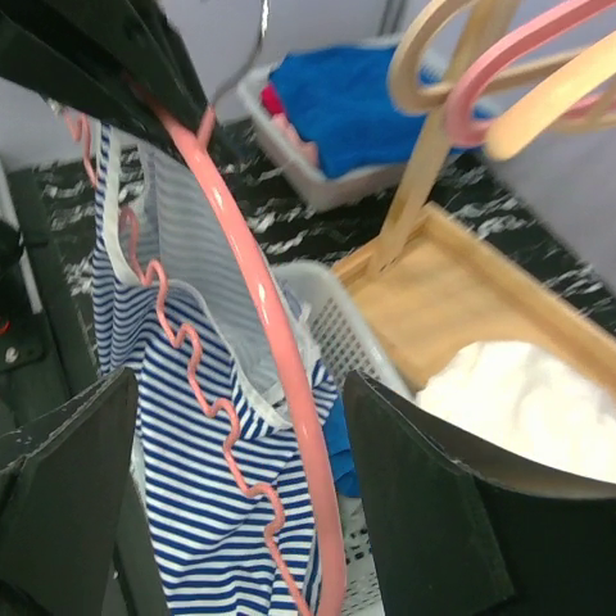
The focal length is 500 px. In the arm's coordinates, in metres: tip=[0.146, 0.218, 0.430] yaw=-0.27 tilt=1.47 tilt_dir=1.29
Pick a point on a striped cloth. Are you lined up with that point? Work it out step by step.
Striped cloth: at (217, 570)
Spot straight below the gripper: (222, 550)
Error right in the image ~ -0.003 m
Error up in the image ~ -0.014 m
Image right, in the arm's axes = (cos(yaw), sin(yaw)) = (cos(-0.27), sin(-0.27)) = (0.964, -0.267)
Image up, in the arm's axes = (-sin(yaw), cos(yaw)) = (0.267, 0.964)
Move = error right * image right + error up * image up = -0.003 * (0.964, -0.267) + (-0.014) * (0.267, 0.964) = (-0.007, -0.013) m
Goal = tip + move = (0.146, 0.218) + (-0.007, -0.013) = (0.139, 0.205) m
Length of the move = sqrt((-0.007)**2 + (-0.013)**2) = 0.015 m
Lined up (within 0.02 m)? 0.015 < 0.02, so yes
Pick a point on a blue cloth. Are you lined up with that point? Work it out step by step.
Blue cloth: at (334, 429)
Spot straight below the gripper: (222, 550)
Error right in the image ~ 0.100 m
Error up in the image ~ 0.101 m
Image right, in the arm's axes = (cos(yaw), sin(yaw)) = (cos(-0.27), sin(-0.27)) = (0.964, -0.267)
Image up, in the arm's axes = (-sin(yaw), cos(yaw)) = (0.267, 0.964)
Move = error right * image right + error up * image up = 0.100 * (0.964, -0.267) + 0.101 * (0.267, 0.964) = (0.123, 0.071) m
Goal = tip + move = (0.146, 0.218) + (0.123, 0.071) = (0.269, 0.289) m
Length of the move = sqrt(0.123**2 + 0.071**2) = 0.142 m
Lined up (within 0.02 m)? 0.142 >= 0.02, so no
